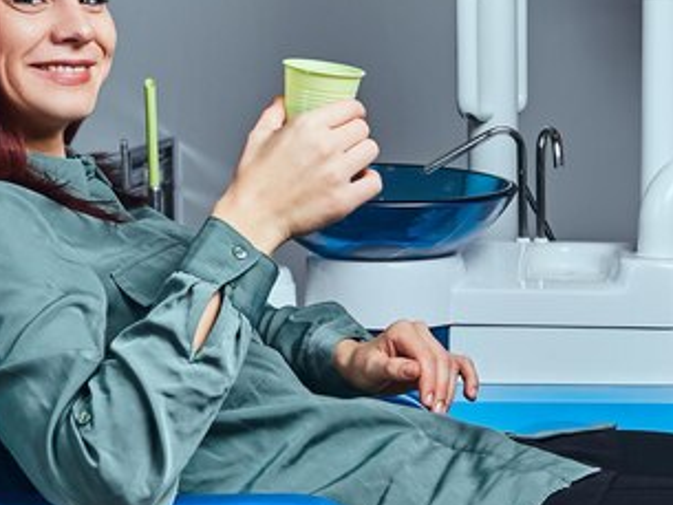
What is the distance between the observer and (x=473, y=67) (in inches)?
101

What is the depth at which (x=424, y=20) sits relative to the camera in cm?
315

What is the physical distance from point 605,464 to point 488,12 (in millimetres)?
1142

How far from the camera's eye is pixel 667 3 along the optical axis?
8.29 ft

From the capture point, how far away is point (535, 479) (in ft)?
4.90

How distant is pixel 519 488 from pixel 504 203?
3.09ft

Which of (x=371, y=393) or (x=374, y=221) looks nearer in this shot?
(x=371, y=393)

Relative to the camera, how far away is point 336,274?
2.40 meters

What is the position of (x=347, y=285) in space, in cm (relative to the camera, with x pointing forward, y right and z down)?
(240, 1, 4)

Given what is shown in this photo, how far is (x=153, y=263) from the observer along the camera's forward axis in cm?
151

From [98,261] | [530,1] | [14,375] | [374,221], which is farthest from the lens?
[530,1]

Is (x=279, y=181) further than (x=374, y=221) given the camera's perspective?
No

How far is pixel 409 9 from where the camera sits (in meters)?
3.15

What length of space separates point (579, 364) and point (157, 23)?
3.88ft

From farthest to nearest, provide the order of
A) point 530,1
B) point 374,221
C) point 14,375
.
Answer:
point 530,1, point 374,221, point 14,375

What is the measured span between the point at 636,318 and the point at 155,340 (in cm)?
121

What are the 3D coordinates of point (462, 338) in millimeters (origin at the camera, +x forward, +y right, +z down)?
(2402, 168, 115)

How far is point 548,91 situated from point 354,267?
87 centimetres

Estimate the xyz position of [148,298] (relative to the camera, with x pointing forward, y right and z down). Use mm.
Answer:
(1478, -156, 38)

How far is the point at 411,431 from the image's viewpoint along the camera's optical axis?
5.05ft

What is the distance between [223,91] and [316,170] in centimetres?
186

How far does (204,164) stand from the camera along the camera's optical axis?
322cm
